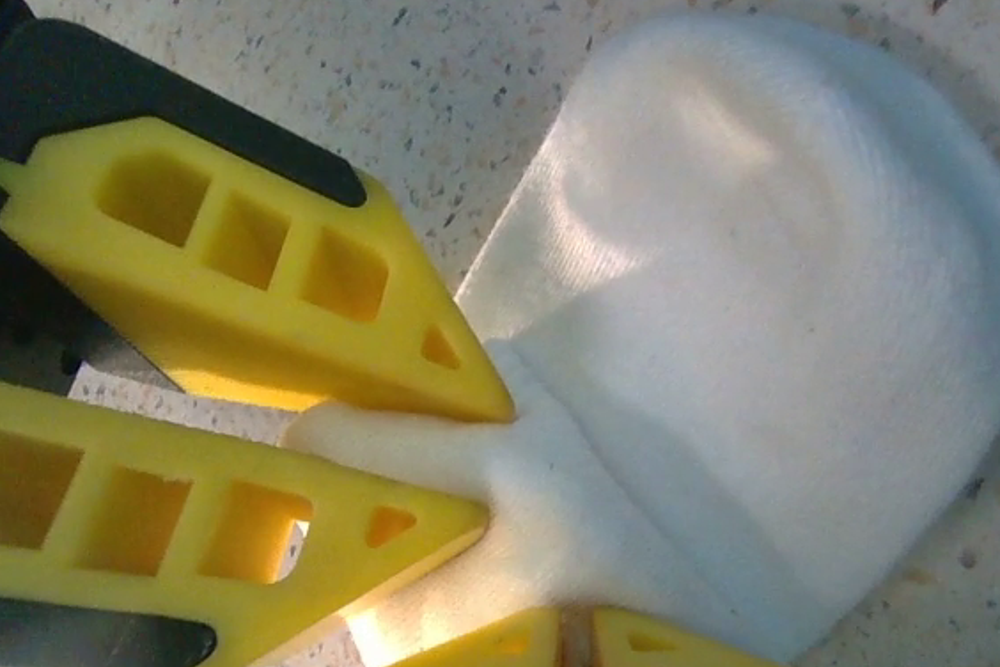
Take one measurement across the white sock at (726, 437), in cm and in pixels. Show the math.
Actual span ≈ 8.1 cm
Endpoints: (487, 243), (888, 570)
Span in pixels = √((888 − 487)² + (570 − 243)²) = 517 px
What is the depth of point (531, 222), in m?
0.115
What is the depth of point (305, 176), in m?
0.090
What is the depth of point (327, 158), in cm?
9.2
